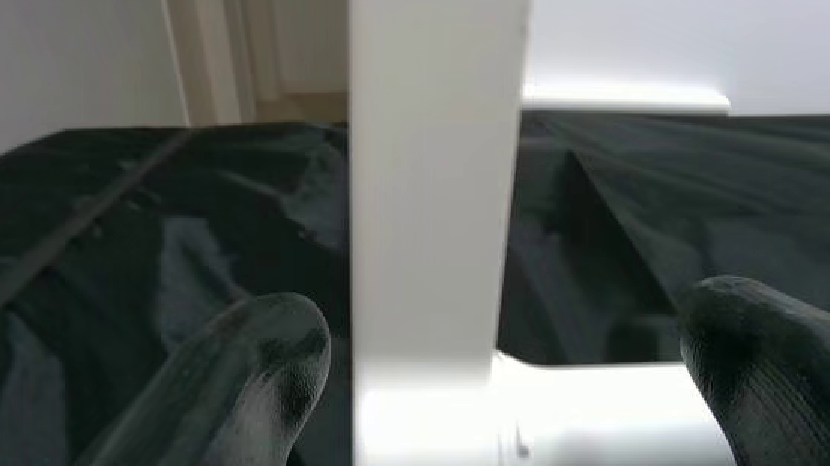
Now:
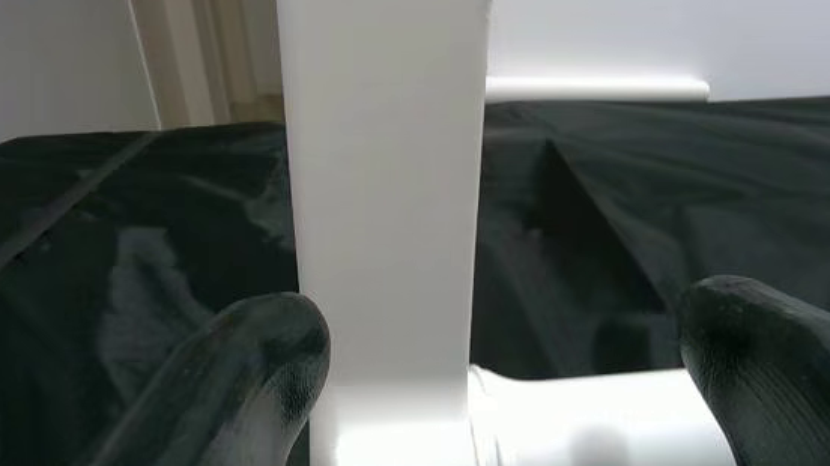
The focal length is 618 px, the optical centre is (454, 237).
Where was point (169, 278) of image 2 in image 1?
[212, 266]
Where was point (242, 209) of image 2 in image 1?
[279, 205]
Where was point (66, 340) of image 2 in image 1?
[122, 318]
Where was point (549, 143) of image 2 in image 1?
[570, 153]
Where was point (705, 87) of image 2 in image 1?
[726, 102]
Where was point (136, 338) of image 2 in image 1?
[184, 319]
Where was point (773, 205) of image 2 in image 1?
[785, 220]
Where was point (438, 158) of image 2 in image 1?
[480, 166]
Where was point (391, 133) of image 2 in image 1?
[441, 143]
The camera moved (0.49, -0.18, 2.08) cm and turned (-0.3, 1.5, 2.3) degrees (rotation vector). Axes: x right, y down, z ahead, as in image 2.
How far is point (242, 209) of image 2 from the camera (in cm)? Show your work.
Same point in image 1: (279, 205)
Lens distortion: small
Without the rotation = (279, 205) rotated by (0.3, -1.5, -2.3) degrees = (260, 209)
Disparity in x = 260 - 242 = 18 px
Pixels from centre = 260 - 454 = -194 px
Depth = (focal length * move right - pixels from centre * move ahead) / disparity = (618 * 0.49 - (-194) * 2.08) / 18 = (302.82 - (-403.52)) / 18 = 706.34 / 18 = 39.2 cm
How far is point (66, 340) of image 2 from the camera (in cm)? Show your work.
Same point in image 1: (122, 318)
Lens distortion: small
Without the rotation = (122, 318) rotated by (0.3, -1.5, -2.3) degrees = (105, 330)
Disparity in x = 105 - 66 = 39 px
Pixels from centre = 105 - 454 = -349 px
Depth = (focal length * move right - pixels from centre * move ahead) / disparity = (618 * 0.49 - (-349) * 2.08) / 39 = (302.82 - (-725.92)) / 39 = 1028.74 / 39 = 26.4 cm
